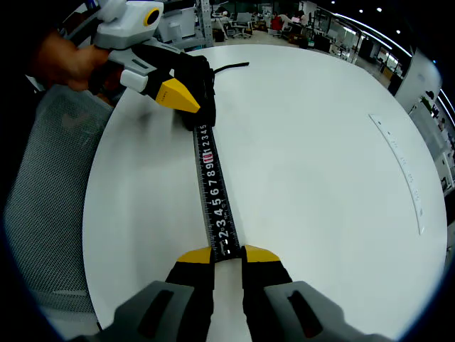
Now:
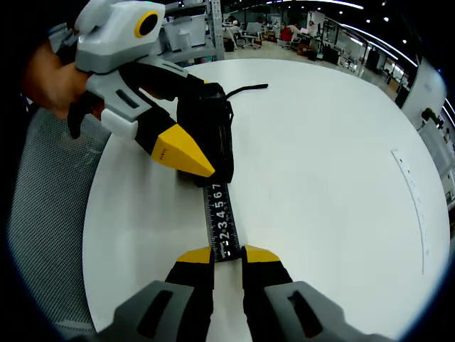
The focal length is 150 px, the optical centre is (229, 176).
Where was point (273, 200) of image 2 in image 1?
[251, 136]
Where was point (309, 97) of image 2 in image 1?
[287, 71]
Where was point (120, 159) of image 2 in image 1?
[124, 126]
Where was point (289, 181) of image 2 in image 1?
[264, 124]
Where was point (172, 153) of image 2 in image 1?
[170, 94]
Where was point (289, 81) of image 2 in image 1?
[270, 60]
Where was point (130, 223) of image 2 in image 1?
[132, 167]
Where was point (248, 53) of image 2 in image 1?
[238, 41]
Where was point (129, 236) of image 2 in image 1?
[130, 178]
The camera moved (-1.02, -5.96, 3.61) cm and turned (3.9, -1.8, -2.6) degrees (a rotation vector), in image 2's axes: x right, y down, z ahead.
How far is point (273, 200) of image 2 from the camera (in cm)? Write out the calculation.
Same point in image 1: (251, 136)
Lens distortion: small
Without the rotation = (251, 136) rotated by (-3.9, 1.8, 2.6) degrees = (257, 148)
Parallax in y = 148 − 200 = -52 px
Pixels from centre = 148 − 176 = -28 px
Depth = (focal length × move down − pixels from centre × move ahead) ÷ parallax = (150 × (-5.96) − (-28) × 3.61) ÷ (-52) = (-894 − (-101.08)) ÷ (-52) = -792.92 ÷ (-52) = 15.2 cm
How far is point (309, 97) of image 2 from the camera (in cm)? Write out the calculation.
Same point in image 1: (287, 71)
Lens distortion: too large to triangulate
Depth by eye ≈ 25.0 cm
